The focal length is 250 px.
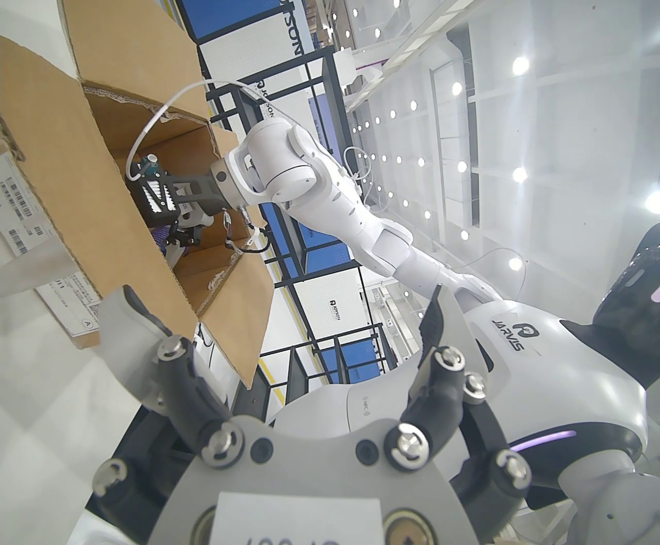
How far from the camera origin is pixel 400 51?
4381 millimetres

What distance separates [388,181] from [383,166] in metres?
0.438

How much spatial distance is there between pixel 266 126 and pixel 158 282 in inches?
9.95

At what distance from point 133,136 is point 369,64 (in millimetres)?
6249

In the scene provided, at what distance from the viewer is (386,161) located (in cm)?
673.4

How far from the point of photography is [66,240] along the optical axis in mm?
115

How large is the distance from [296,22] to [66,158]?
128.65 inches

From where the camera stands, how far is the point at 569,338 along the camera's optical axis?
0.345m

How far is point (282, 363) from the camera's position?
2.593 meters

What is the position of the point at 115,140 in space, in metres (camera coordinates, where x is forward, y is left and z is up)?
(0.346, 0.297, 0.203)

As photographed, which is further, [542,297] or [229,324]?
[542,297]

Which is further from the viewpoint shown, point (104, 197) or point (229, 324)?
point (229, 324)

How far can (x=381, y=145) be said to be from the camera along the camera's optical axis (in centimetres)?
670.1

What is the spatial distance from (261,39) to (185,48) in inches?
113.62

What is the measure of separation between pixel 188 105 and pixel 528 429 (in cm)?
64.2

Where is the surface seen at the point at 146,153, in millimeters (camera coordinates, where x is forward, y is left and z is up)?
(456, 323, 236)

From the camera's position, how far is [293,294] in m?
3.476

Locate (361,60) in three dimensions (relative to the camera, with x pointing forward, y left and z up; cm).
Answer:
(464.1, -90.4, 424.0)

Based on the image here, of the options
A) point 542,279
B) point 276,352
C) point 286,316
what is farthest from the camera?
point 542,279

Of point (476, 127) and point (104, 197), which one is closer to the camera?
point (104, 197)

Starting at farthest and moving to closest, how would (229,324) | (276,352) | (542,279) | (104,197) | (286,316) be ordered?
(542,279)
(286,316)
(276,352)
(229,324)
(104,197)

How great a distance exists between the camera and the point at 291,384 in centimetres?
153.4

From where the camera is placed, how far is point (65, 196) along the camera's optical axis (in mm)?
125
